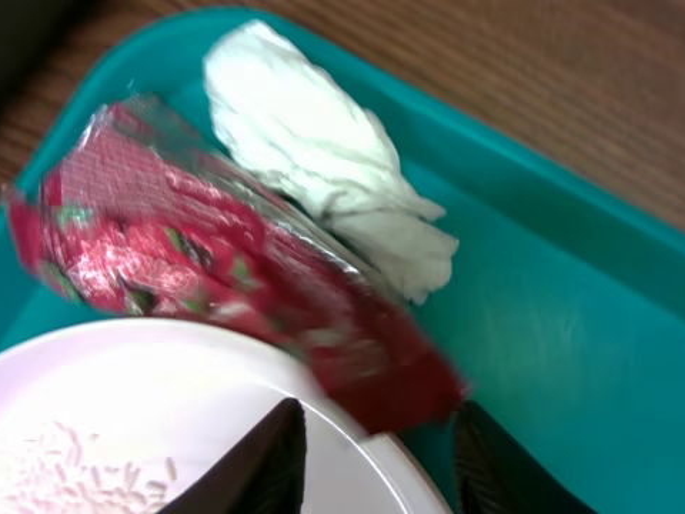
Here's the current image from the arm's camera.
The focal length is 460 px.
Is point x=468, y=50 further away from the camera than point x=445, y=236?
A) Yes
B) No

A

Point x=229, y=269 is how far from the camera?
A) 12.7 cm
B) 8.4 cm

A

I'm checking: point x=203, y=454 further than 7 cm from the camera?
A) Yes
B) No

A

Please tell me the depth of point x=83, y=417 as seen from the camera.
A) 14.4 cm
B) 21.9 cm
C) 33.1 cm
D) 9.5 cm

A

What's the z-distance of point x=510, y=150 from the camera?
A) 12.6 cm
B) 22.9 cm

A

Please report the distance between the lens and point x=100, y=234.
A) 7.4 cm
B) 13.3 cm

B

